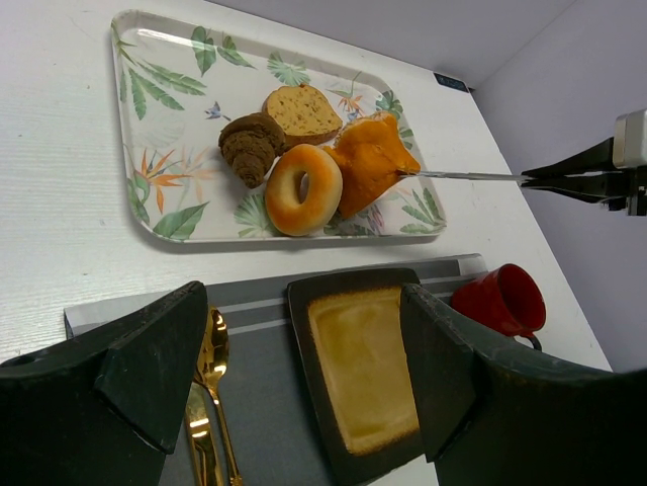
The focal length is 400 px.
(1) Locate a leaf-print tray and estimate the distance from the camera (cm).
Solution: (153, 203), 38.8 centimeters
(2) What's the distance to the tan slice from the camera position?
Solution: Approx. 51.5 centimeters
(3) Where in the image can you see the brown croissant?
Solution: (248, 147)
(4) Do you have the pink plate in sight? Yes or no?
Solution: No
(5) Give me the depth of the dark square plate.
Solution: Approx. 42.7 centimeters
(6) Tell me the distance from the viewpoint to the spot at pixel (18, 262).
Solution: Approx. 31.1 centimeters
